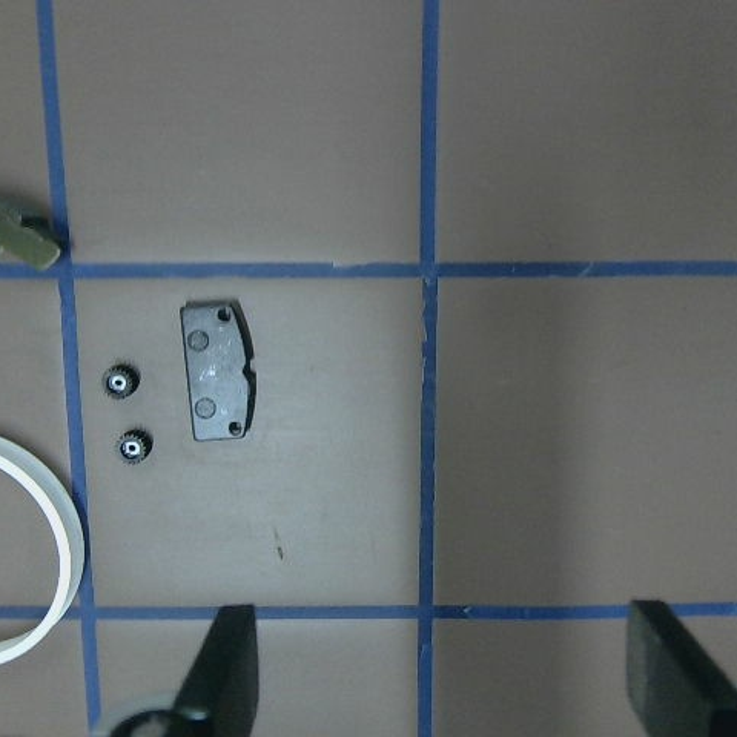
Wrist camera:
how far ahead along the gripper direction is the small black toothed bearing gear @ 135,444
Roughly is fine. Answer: That'd be 31 cm.
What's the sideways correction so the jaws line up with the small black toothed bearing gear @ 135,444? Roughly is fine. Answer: Maybe 18 cm left.
